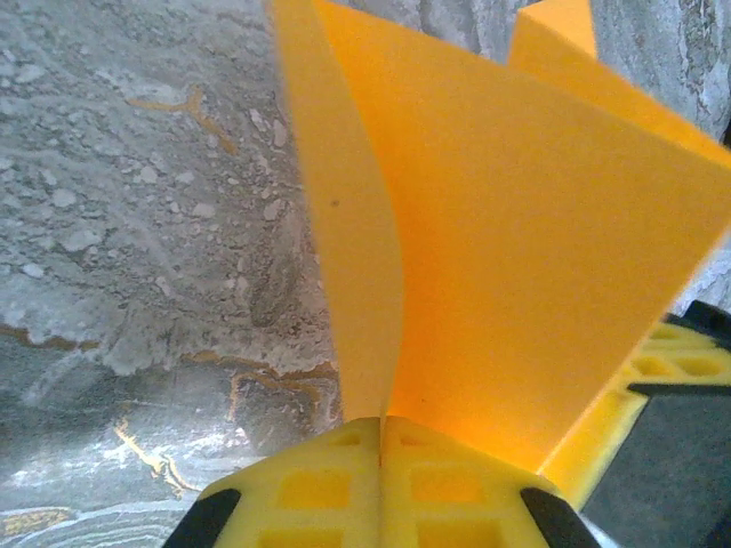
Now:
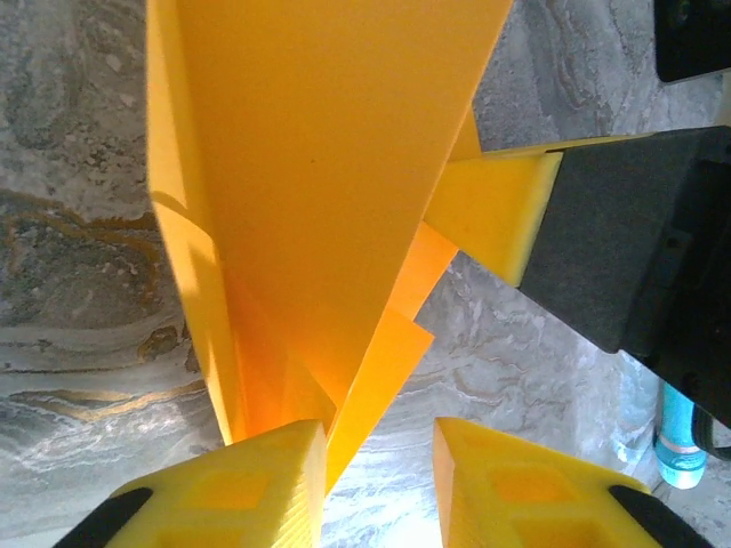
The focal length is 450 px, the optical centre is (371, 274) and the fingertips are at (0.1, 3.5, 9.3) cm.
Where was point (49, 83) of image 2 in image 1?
[278, 280]
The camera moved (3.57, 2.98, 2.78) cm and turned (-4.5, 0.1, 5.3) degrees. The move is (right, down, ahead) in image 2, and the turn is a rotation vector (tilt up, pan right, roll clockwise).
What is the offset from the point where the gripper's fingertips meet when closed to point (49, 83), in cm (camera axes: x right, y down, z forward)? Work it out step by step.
Match in image 1: (278, 280)
Lens distortion: small
Corrected for the turn = (278, 280) rotated by (4.5, -0.1, -5.3) degrees = (276, 253)
Shift in x = 276 - 49 = 227 px
Pixels from centre = 276 - 371 = -95 px
Depth = (focal length * move right - pixels from centre * move ahead) / shift = (450 * 3.57 - (-95) * 2.78) / 227 = (1606.5 - (-264.1)) / 227 = 1870.6 / 227 = 8.2 cm
Right of the camera = (x - centre x) * depth / focal length = (49 - 371) * 8.2 / 450 = -5.9 cm
Down from the camera = (y - centre y) * depth / focal length = (83 - 274) * 8.2 / 450 = -3.5 cm
Offset = (right, down, depth) - fingertips = (-5.9, -3.5, 8.2) - (0.1, 3.5, 9.3) = (-6.0, -7.0, -1.1) cm
Between the fingers? no
